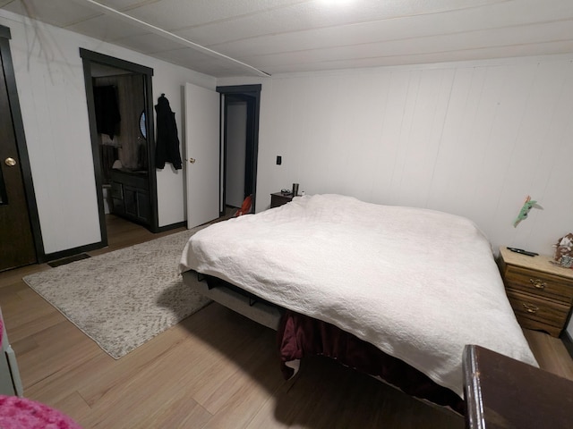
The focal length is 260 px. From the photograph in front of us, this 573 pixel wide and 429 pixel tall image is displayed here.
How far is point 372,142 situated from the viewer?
288 centimetres

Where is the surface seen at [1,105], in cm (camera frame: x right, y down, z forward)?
(-242, -92, 218)

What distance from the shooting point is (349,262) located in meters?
1.55

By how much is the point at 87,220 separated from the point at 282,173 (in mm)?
2370

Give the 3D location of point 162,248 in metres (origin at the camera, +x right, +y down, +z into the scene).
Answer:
(-1.51, 0.42, 3.13)

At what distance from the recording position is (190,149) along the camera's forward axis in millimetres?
3586

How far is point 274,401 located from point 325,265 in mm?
787

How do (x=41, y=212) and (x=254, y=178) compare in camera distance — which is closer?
(x=41, y=212)

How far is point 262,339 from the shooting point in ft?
6.11

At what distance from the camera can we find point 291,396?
1.44 meters

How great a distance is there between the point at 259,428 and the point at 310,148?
280 centimetres

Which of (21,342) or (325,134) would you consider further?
(325,134)

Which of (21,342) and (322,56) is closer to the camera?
(21,342)

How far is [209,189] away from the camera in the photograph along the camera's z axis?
409cm

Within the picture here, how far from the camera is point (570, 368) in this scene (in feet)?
5.78

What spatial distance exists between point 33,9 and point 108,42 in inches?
28.4

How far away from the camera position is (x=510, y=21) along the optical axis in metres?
1.61

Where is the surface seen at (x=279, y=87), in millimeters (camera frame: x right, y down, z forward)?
(-88, -1678, 3391)

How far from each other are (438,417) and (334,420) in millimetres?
558

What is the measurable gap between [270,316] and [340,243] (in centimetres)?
71

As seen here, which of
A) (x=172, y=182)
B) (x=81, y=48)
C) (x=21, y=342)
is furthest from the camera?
(x=172, y=182)

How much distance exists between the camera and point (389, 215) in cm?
244

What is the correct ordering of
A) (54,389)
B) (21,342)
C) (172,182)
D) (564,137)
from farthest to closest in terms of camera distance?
(172,182), (564,137), (21,342), (54,389)
